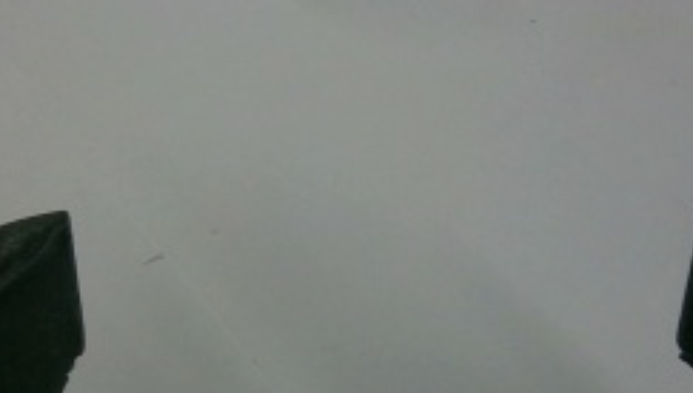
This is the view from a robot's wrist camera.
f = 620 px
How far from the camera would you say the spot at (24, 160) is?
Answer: 18.8 cm
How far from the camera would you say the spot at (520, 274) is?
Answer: 18.8 cm
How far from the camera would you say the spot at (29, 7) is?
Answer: 23.2 cm
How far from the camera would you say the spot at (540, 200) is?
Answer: 20.7 cm
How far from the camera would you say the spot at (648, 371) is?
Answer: 17.4 cm
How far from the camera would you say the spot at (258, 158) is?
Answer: 20.2 cm
